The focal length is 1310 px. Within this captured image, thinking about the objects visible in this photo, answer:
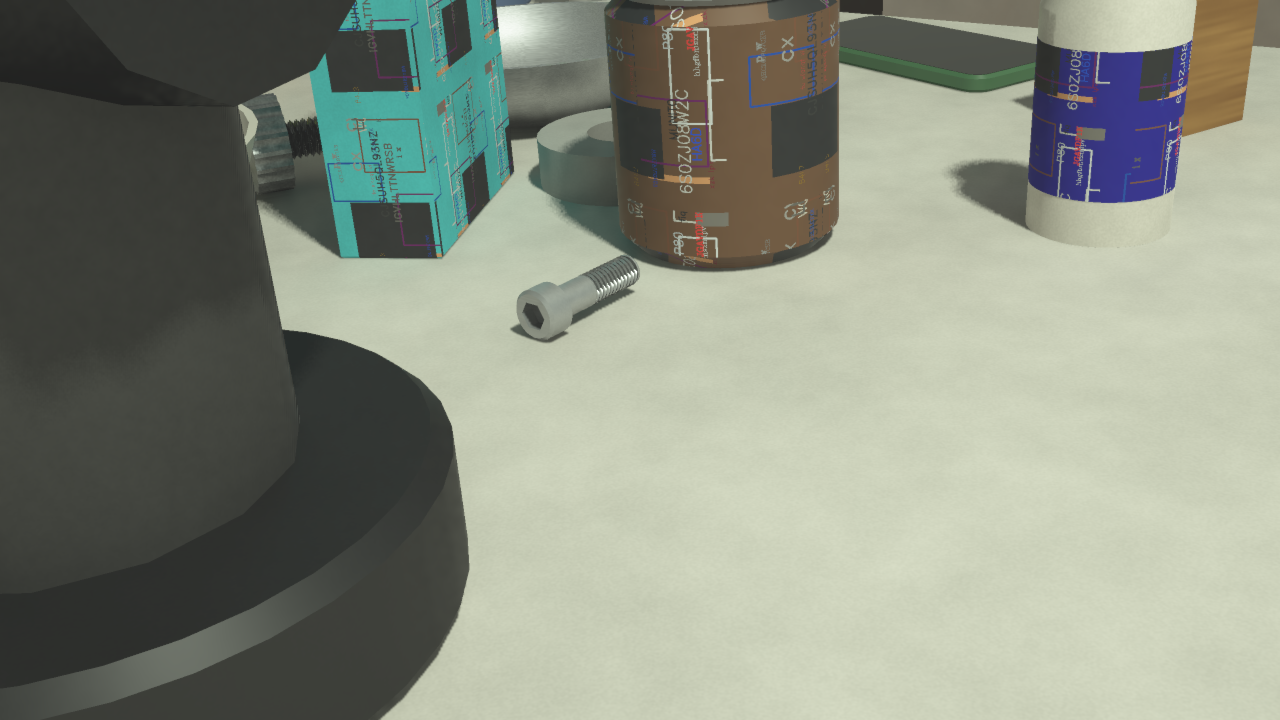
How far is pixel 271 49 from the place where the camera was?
0.204 meters

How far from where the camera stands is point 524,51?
26.31 inches

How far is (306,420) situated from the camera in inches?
10.59

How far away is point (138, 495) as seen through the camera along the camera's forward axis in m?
0.220

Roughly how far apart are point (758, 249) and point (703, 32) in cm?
7.0

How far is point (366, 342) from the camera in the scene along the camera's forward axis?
38.9 cm

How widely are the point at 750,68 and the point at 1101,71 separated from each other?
0.350ft

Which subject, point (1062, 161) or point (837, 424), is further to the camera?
point (1062, 161)

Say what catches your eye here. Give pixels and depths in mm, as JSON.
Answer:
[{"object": "bolt", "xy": [568, 299], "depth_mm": 379}]

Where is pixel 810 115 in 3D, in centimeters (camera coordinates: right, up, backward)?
(5.3, 7.6, -40.6)

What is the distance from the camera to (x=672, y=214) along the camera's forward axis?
0.416 metres

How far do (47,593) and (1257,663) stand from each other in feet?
0.691

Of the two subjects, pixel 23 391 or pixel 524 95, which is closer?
pixel 23 391

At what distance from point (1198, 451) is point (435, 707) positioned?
0.183m

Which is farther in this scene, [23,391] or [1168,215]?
[1168,215]

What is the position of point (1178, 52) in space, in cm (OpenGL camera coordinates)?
(16.3, 9.3, -39.7)

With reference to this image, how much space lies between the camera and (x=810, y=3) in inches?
15.58

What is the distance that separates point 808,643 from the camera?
0.249 m
